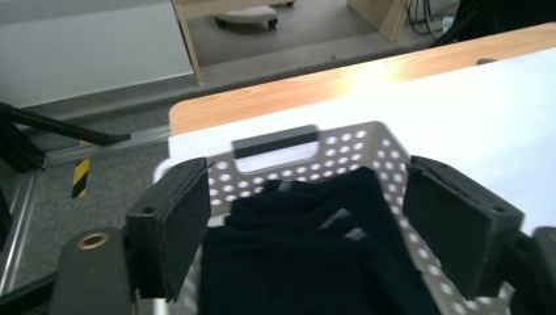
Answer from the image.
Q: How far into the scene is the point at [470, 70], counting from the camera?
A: Roughly 0.45 m.
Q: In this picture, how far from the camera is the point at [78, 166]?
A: Around 1.12 m.
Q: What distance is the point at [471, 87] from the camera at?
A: 0.42 m from the camera.
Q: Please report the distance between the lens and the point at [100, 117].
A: Depth: 1.29 m.
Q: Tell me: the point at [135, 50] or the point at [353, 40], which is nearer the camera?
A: Looks like the point at [135, 50].
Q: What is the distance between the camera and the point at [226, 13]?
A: 1.70 m.
